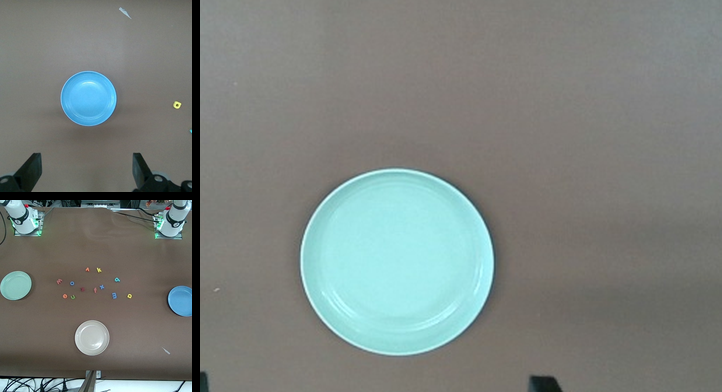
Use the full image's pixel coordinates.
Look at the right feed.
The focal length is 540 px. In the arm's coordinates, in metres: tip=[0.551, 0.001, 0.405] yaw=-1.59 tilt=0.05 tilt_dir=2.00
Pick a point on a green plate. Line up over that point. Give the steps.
Green plate: at (396, 260)
Spot straight below the gripper: (412, 195)
Error right in the picture ≈ -0.019 m
Error up in the picture ≈ -0.070 m
Picture right, in the arm's axes = (cos(yaw), sin(yaw)) = (cos(-1.59), sin(-1.59)) = (-0.019, -1.000)
Picture up, in the arm's axes = (-sin(yaw), cos(yaw)) = (1.000, -0.019)
Move = error right × picture right + error up × picture up = -0.019 × (-0.019, -1.000) + (-0.070) × (1.000, -0.019) = (-0.070, 0.020) m
Target = tip + move = (0.551, 0.001) + (-0.070, 0.020) = (0.481, 0.021) m
Length of the move = √((-0.070)² + 0.020²) = 0.073 m
Lined up already (within 0.02 m)? 0.073 ≥ 0.02, so no
